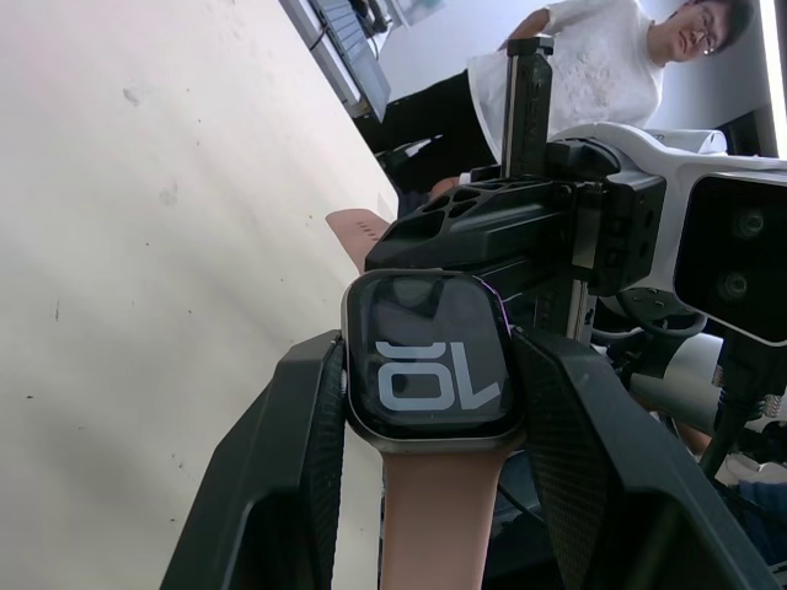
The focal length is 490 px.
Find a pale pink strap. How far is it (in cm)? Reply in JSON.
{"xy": [438, 494], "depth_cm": 9.4}
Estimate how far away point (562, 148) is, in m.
0.154
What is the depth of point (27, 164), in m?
0.174
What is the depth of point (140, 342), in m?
0.184
